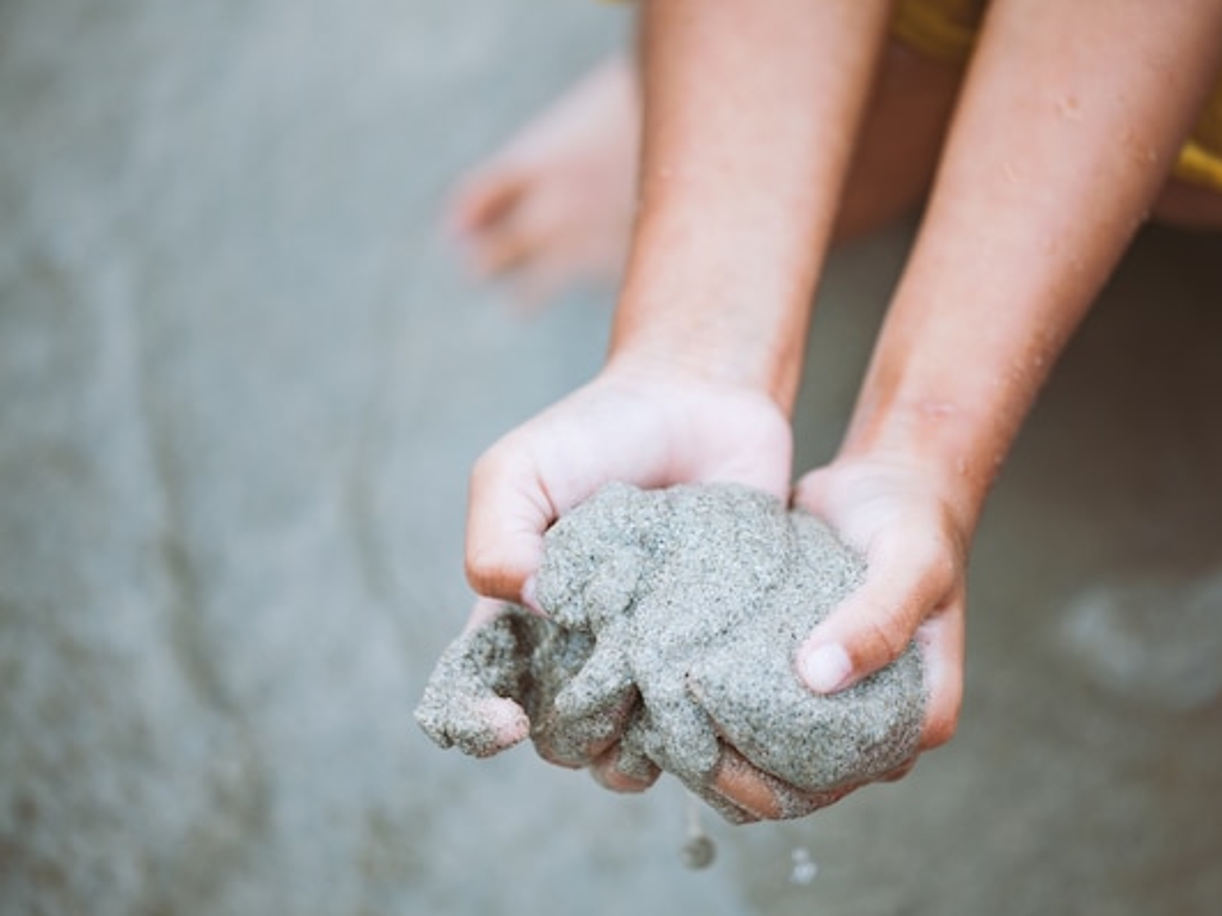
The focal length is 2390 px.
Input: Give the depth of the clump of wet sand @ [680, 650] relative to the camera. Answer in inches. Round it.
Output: Approximately 27 inches
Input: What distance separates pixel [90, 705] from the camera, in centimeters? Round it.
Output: Approximately 94 centimeters
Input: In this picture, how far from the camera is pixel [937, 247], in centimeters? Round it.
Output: Approximately 79 centimeters
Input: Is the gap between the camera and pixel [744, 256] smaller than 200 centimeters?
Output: Yes
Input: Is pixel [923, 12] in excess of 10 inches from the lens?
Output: Yes
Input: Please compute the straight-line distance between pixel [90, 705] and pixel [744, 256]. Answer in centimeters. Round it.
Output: Approximately 34 centimeters
